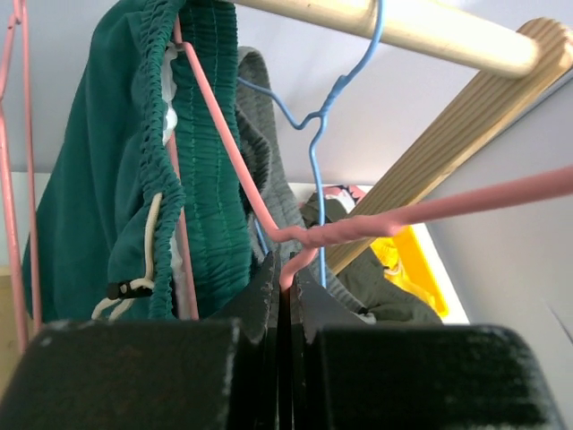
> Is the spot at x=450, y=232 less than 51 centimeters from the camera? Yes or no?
no
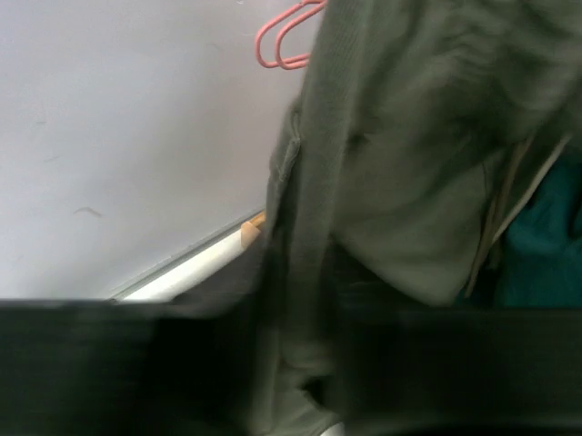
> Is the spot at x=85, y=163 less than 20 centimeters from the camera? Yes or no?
no
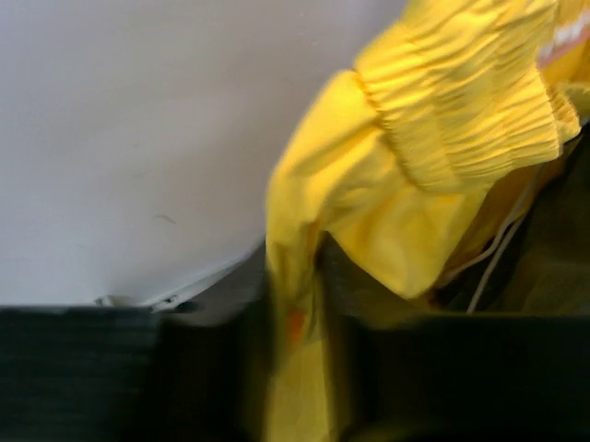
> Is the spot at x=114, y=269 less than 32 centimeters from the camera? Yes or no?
no
